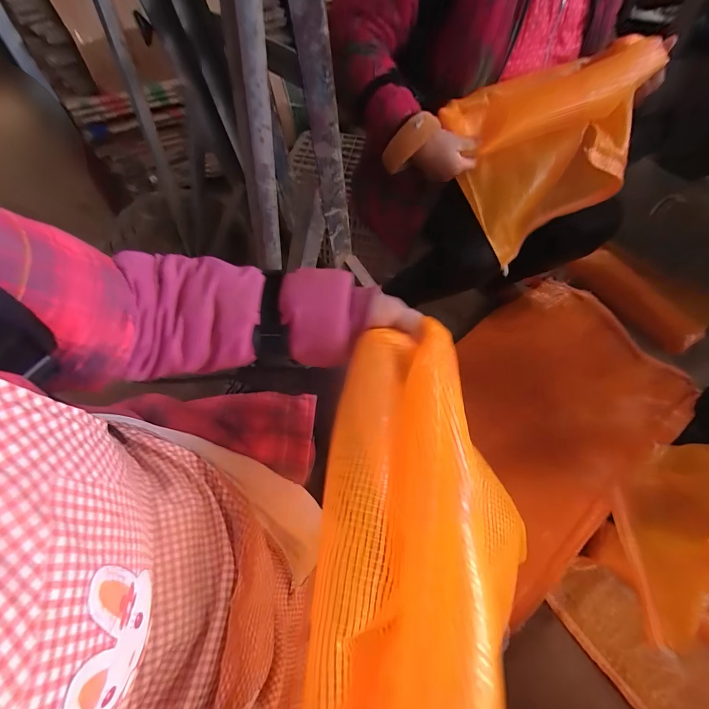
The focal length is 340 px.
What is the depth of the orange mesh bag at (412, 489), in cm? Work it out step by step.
Edge pixels: (431, 318), (390, 708)
Physical span: about 26.0 cm
Span in pixels = sqrt((431 - 390)^2 + (708 - 318)^2) = 392 px
Distance = focal length * physical span / span in pixels = 340 * 26.0 / 392 = 22.6 cm
